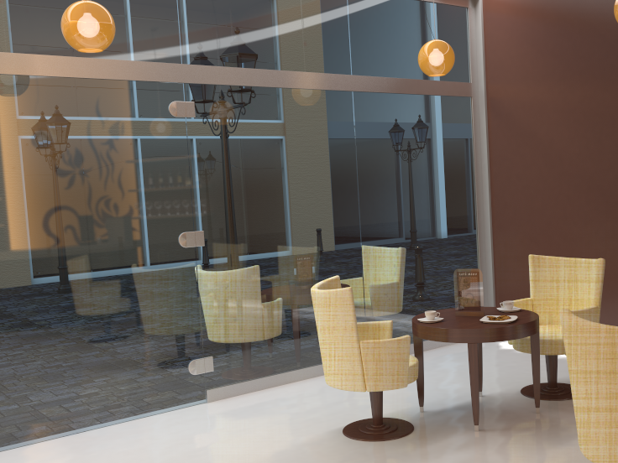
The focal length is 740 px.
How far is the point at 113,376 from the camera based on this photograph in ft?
18.0

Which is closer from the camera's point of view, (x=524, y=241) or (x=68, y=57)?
(x=68, y=57)

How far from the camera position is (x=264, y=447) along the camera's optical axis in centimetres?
475

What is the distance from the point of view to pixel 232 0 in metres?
6.03

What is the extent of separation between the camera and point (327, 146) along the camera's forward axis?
21.5ft

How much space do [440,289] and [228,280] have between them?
7.77ft

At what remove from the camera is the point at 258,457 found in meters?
4.58

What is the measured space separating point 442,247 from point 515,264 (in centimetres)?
79

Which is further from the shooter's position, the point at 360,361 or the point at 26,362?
the point at 26,362

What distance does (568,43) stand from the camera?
22.0 ft

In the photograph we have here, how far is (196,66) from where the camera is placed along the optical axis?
5.85 m

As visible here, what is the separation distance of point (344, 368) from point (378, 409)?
474 mm

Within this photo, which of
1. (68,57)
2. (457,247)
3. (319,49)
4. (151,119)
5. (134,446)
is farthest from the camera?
(457,247)

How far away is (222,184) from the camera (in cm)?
598

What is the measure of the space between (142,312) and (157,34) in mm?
2076

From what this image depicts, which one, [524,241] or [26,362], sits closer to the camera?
[26,362]

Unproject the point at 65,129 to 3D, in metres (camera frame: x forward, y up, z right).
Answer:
(5.31, 0.71, -1.68)

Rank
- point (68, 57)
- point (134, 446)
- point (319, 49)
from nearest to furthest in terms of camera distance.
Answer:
1. point (134, 446)
2. point (68, 57)
3. point (319, 49)

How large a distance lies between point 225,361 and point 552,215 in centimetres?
338

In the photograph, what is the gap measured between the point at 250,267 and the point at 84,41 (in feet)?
7.85

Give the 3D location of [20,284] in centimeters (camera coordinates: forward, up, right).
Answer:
(514, -36, -194)

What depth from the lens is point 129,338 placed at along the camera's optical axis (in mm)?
5565

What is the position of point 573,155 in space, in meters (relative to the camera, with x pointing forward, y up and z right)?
(6.75, 0.70, 2.44)
